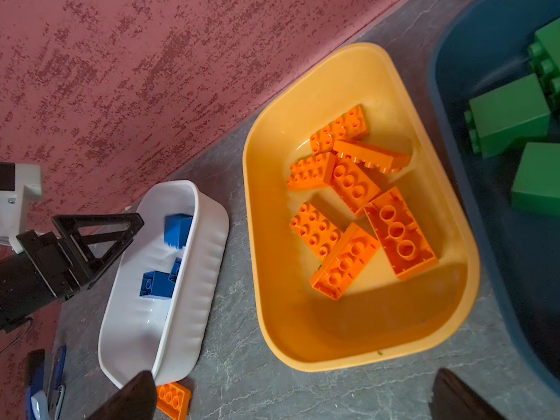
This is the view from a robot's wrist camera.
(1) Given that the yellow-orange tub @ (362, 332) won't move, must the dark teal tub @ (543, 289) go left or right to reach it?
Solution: left
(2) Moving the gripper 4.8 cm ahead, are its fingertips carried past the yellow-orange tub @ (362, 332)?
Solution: no
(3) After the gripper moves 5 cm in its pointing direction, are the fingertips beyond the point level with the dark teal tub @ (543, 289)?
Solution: no
